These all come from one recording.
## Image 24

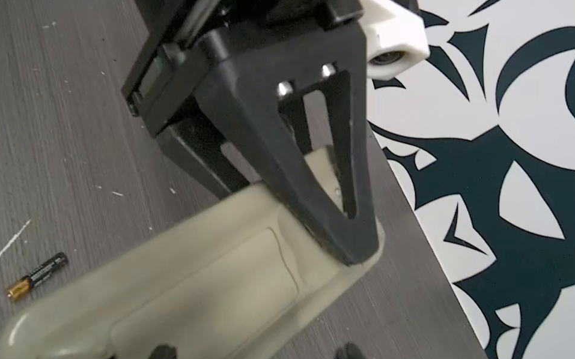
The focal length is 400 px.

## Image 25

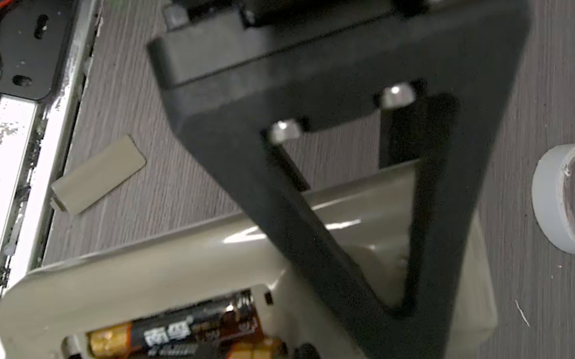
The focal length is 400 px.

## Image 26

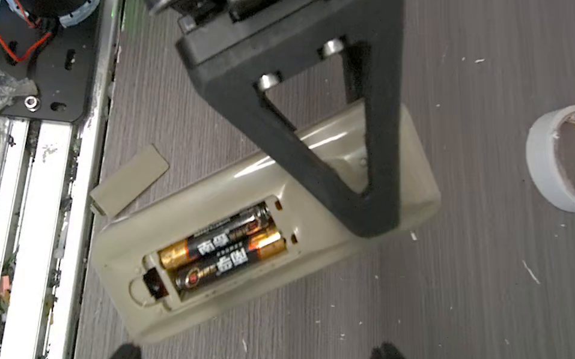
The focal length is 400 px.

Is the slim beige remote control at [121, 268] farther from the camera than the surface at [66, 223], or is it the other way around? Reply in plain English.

The more distant is the surface at [66, 223].

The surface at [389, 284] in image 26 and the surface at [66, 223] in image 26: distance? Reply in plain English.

10.1 in

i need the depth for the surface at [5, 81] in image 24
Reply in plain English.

I'd say 13.3 in.

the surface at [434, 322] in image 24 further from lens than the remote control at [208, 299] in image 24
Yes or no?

Yes.

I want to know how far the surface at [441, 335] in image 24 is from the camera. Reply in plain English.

Its depth is about 24.1 in.

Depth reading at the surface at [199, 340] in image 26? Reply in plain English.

About 12.0 in from the camera.

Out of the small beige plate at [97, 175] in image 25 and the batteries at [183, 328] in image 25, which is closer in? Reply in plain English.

I'd say the batteries.

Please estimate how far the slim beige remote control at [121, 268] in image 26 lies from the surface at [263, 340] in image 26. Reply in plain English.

About 7.4 in.

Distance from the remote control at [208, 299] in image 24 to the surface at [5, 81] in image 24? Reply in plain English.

I get 13.3 in.

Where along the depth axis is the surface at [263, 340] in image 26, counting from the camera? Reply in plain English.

About 12.5 in from the camera.

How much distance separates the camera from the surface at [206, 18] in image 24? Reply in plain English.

Depth: 4.7 in.

